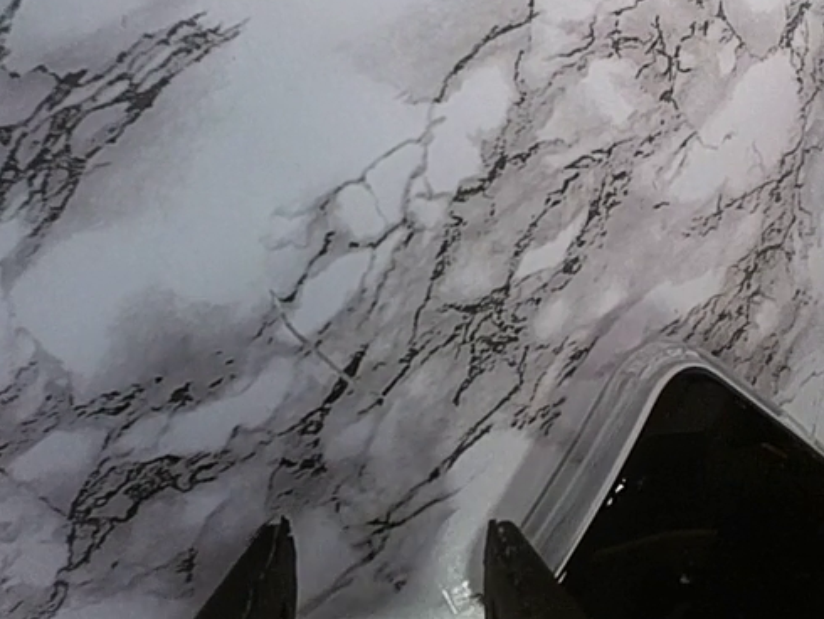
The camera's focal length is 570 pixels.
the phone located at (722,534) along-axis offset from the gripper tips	1.1 cm
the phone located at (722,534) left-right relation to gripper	right
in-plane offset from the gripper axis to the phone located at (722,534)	right: 8.3 cm, down: 2.3 cm
